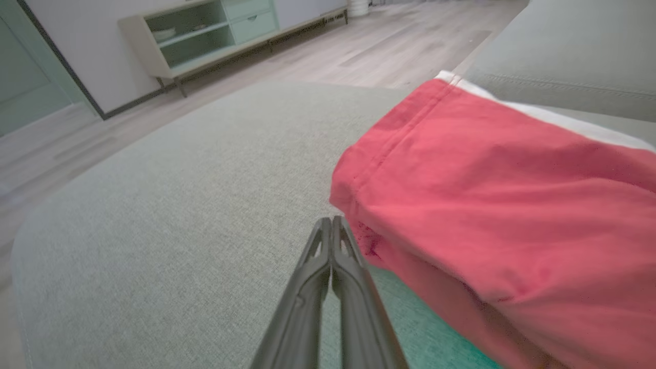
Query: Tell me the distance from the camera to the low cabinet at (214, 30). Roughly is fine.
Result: Approx. 184 centimetres
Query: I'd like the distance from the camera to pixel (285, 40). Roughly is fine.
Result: Approx. 258 centimetres
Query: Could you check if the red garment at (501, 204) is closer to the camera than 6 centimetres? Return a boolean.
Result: False
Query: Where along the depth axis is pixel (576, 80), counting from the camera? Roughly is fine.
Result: Approx. 37 centimetres
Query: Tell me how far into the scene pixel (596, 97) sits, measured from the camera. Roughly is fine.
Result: Approx. 35 centimetres
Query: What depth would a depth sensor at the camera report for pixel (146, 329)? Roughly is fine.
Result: Approx. 16 centimetres
